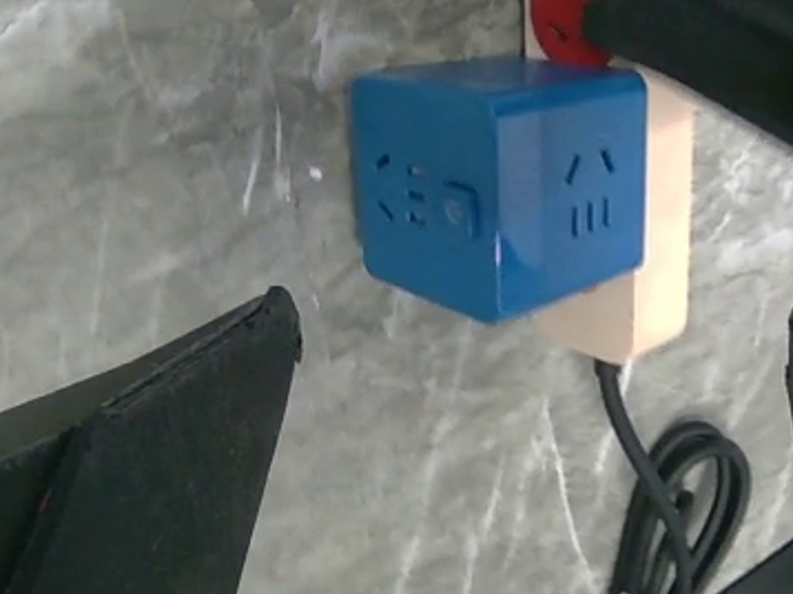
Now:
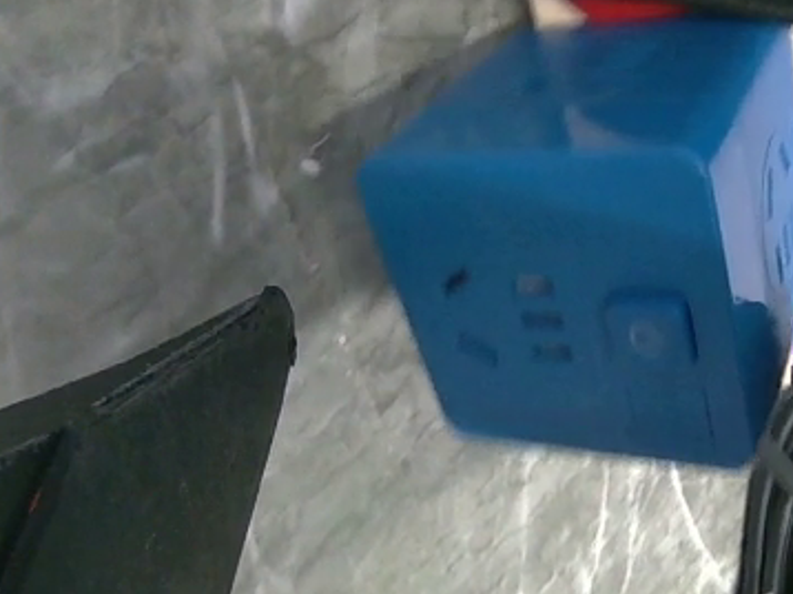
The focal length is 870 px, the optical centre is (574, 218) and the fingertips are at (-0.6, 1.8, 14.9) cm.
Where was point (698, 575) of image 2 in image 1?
[573, 576]
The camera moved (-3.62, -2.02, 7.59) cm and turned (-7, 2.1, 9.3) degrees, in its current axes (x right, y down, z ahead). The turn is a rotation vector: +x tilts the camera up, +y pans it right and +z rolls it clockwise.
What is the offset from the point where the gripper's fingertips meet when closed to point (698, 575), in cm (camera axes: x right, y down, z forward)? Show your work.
In image 1: (573, 576)
Lens distortion: small
With the camera's turn undone = (573, 576) rotated by (7, -2.1, -9.3) degrees = (589, 456)
Parallax in y = 456 − 575 = -119 px
Pixels from centre = 456 − 218 = 238 px
Depth = (focal length × move down − pixels from centre × move ahead) / parallax = (870 × (-2.02) − 238 × 7.59) / (-119) = (-1757.4 − 1806.42) / (-119) = -3563.82 / (-119) = 29.9 cm
Right of the camera = (x − centre x) × depth / focal length = (698 − 574) × 29.9 / 870 = 4.3 cm
Down from the camera = (y − centre y) × depth / focal length = (575 − 218) × 29.9 / 870 = 12.3 cm
Offset = (right, down, depth) − fingertips = (4.3, 12.3, 29.9) − (-0.6, 1.8, 14.9) = (4.9, 10.5, 15.0) cm
Would the fingertips close on that exact spot? no
